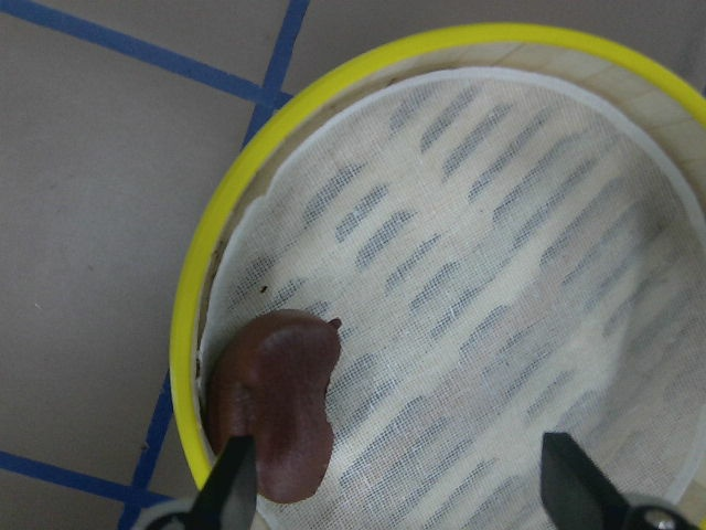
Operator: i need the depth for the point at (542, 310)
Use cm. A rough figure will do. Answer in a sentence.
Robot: The camera sees the point at (542, 310) at a depth of 21 centimeters.
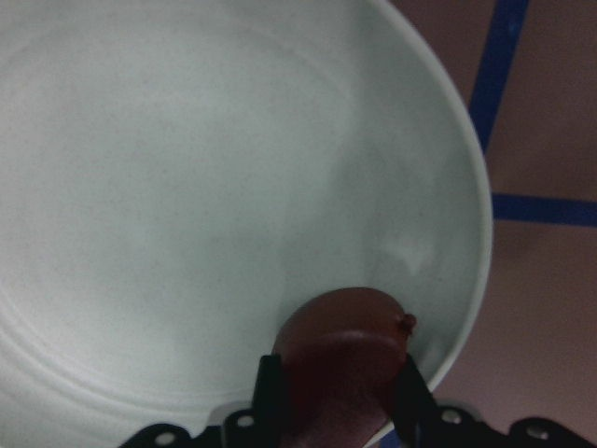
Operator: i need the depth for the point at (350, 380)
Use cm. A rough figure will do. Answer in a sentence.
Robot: The camera sees the point at (350, 380) at a depth of 14 centimeters.
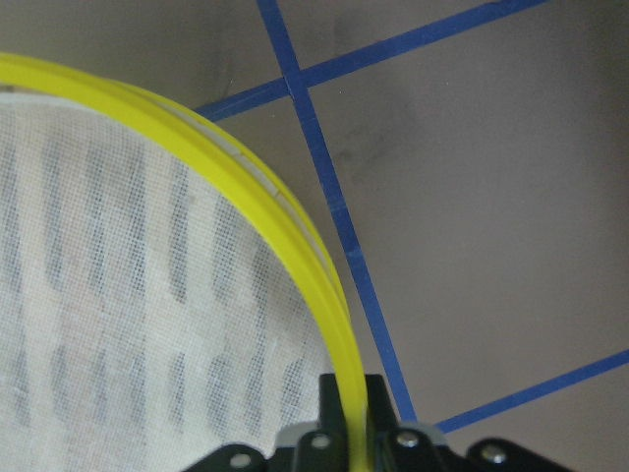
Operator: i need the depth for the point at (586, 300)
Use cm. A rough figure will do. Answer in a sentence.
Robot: The camera sees the point at (586, 300) at a depth of 30 centimeters.
